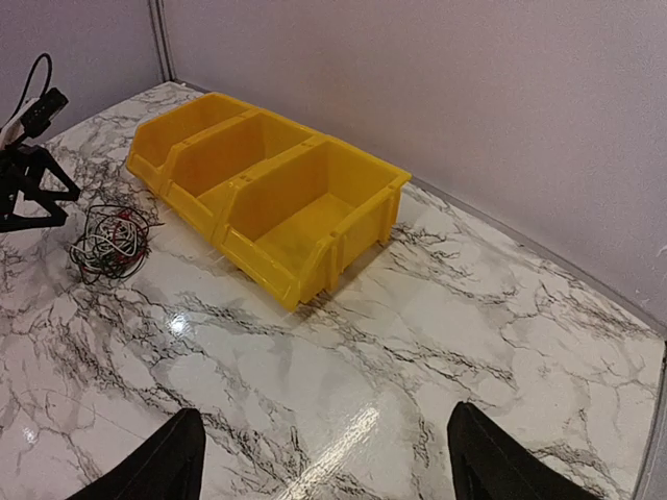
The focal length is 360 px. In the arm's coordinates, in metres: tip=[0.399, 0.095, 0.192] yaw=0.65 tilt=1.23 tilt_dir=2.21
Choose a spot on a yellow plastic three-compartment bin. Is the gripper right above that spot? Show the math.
Yellow plastic three-compartment bin: pixel (283, 197)
Where the gripper would land: (320, 490)
Offset right in the image ≈ -0.041 m
Offset up in the image ≈ 0.290 m
Image right, in the arm's axes = (cos(yaw), sin(yaw)) = (cos(0.65), sin(0.65)) = (0.796, 0.605)
Image up, in the arm's axes = (-sin(yaw), cos(yaw)) = (-0.605, 0.796)
Move = offset right × image right + offset up × image up = -0.041 × (0.796, 0.605) + 0.290 × (-0.605, 0.796) = (-0.208, 0.206) m
Target = tip + move = (0.399, 0.095) + (-0.208, 0.206) = (0.191, 0.301) m
Length of the move = √((-0.208)² + 0.206²) = 0.293 m
Lined up (within 0.02 m)? 0.293 ≥ 0.02, so no
